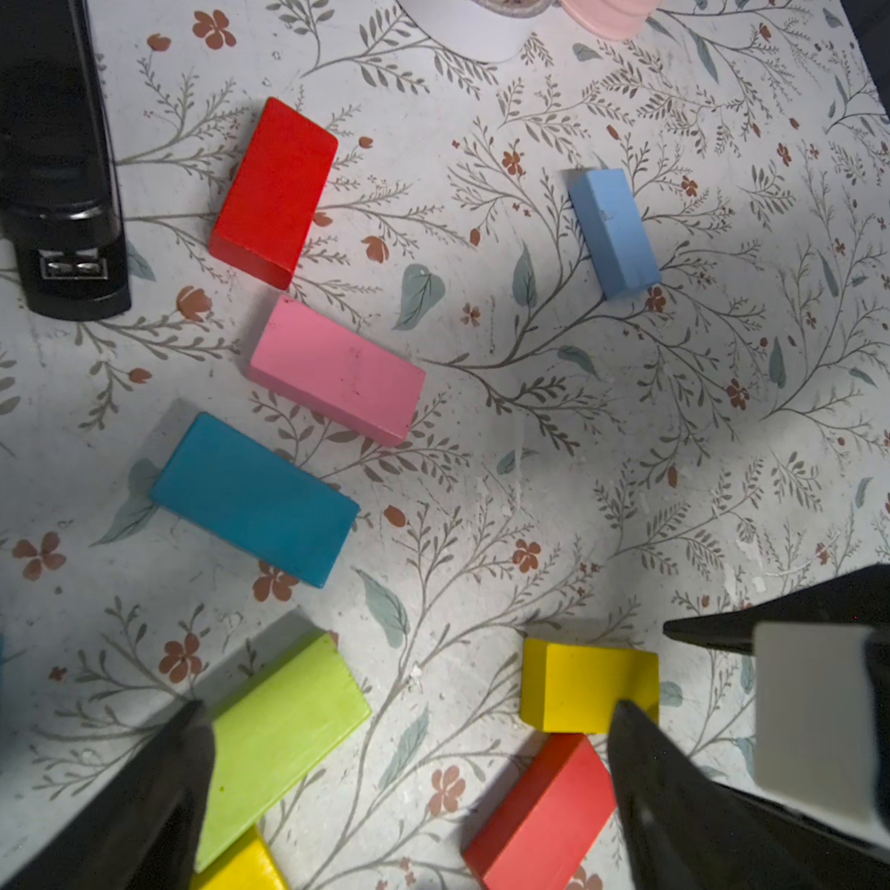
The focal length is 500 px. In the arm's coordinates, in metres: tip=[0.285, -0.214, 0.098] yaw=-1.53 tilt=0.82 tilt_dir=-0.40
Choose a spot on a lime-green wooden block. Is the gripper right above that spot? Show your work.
Lime-green wooden block: pixel (282, 733)
Spot straight below the gripper: (317, 670)
Error right in the picture ≈ -0.010 m
Error up in the picture ≈ -0.016 m
Picture right, in the arm's axes = (cos(yaw), sin(yaw)) = (cos(-1.53), sin(-1.53)) = (0.041, -0.999)
Picture up, in the arm's axes = (-sin(yaw), cos(yaw)) = (0.999, 0.041)
Move = error right × picture right + error up × picture up = -0.010 × (0.041, -0.999) + (-0.016) × (0.999, 0.041) = (-0.016, 0.009) m
Target = tip + move = (0.285, -0.214) + (-0.016, 0.009) = (0.269, -0.205) m
Length of the move = √((-0.016)² + 0.009²) = 0.018 m
Lined up (within 0.02 m)? 0.018 < 0.02, so yes
